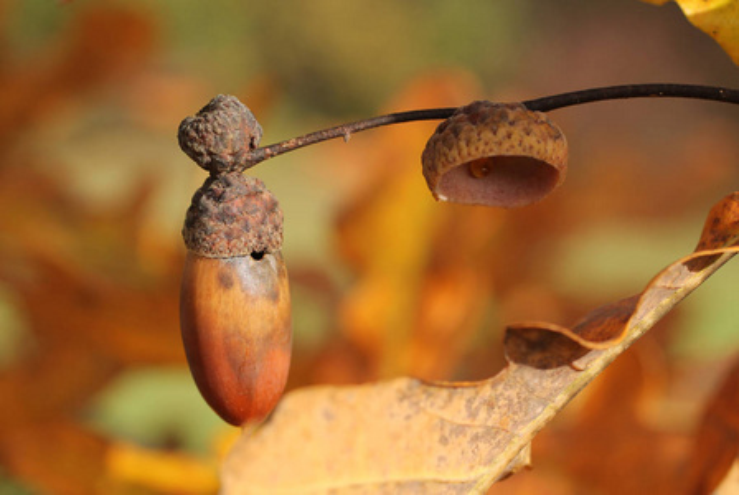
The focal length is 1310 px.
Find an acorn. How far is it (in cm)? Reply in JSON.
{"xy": [233, 271], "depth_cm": 16.9}
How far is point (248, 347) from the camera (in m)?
0.169
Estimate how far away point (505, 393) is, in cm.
17.7
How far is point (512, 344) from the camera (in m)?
0.173
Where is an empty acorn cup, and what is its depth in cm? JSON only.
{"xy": [495, 155], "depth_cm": 16.9}
